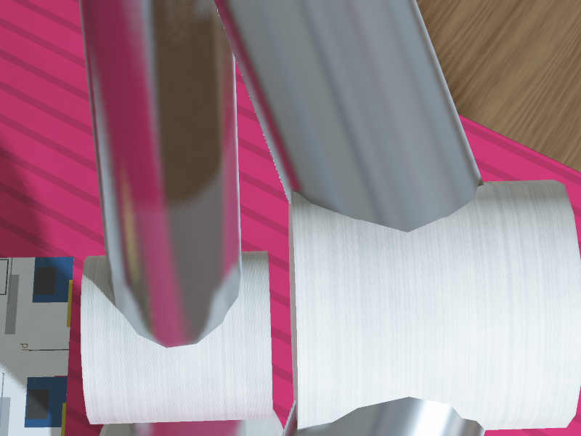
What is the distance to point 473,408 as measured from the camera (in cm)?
59.6

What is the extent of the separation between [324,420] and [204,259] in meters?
0.256

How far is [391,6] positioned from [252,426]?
502 millimetres

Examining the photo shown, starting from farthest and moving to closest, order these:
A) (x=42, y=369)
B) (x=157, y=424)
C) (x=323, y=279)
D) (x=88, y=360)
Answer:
1. (x=42, y=369)
2. (x=157, y=424)
3. (x=88, y=360)
4. (x=323, y=279)

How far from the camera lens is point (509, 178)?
1193 millimetres

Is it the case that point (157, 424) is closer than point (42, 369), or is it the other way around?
point (157, 424)

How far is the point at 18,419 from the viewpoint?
3.595ft

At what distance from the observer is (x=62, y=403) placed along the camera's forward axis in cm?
110.2

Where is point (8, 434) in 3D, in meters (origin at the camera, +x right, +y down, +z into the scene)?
(-0.175, 0.135, 1.090)

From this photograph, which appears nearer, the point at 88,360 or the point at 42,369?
the point at 88,360

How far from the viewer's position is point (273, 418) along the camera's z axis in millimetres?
1059

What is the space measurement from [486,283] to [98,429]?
555 mm

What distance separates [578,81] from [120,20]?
1716mm

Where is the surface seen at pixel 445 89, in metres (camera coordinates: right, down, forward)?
(0.054, -0.045, 0.613)

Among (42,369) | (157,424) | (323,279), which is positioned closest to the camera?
(323,279)

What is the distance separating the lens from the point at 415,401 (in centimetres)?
59.1

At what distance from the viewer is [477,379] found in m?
0.586

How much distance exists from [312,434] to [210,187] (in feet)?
0.772

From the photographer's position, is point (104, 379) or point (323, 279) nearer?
point (323, 279)

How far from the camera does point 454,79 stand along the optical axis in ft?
7.850

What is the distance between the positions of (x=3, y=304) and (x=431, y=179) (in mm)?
599

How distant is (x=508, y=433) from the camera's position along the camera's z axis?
109.3 centimetres

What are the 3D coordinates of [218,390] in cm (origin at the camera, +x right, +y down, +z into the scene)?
(-3.6, 8.7, 88.7)
